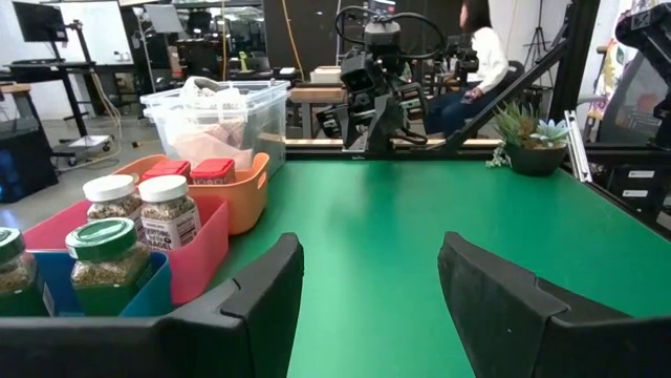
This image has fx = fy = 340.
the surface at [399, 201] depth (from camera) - 54.5 cm
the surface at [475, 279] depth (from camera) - 8.1 cm
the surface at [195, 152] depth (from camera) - 55.0 cm
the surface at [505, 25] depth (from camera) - 390.5 cm
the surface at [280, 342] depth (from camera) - 7.9 cm
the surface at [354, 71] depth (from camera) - 52.7 cm
